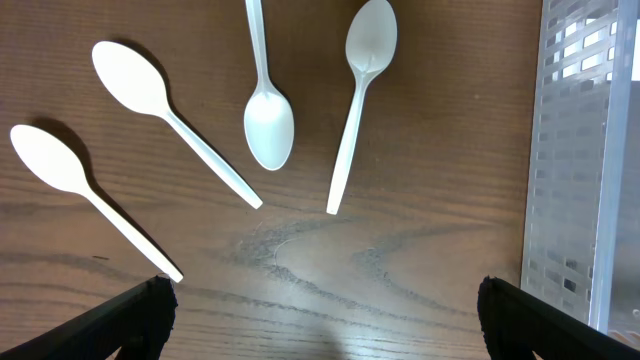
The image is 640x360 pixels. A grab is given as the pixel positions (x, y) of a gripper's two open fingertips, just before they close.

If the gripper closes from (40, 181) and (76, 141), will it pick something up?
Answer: Yes

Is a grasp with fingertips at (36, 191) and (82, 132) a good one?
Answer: Yes

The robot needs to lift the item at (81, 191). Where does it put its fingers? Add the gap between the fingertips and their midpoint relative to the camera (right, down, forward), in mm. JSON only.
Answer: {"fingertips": [[34, 184], [79, 135]], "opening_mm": 55, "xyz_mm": [-211, -16, 255]}

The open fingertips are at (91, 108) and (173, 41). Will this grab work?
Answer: Yes

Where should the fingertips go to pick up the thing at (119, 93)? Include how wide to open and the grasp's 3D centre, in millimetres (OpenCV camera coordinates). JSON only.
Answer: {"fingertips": [[119, 116], [156, 47]], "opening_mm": 61, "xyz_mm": [-144, -76, 250]}

